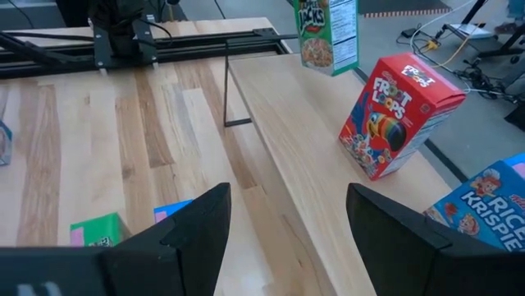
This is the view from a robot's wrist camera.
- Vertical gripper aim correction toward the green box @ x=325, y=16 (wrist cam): Up.
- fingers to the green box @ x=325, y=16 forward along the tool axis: 9.8 in.
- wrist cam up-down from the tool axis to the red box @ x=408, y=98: 0.6 in up.
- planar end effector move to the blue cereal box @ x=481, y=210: 6.2 in right, 2.4 in down.
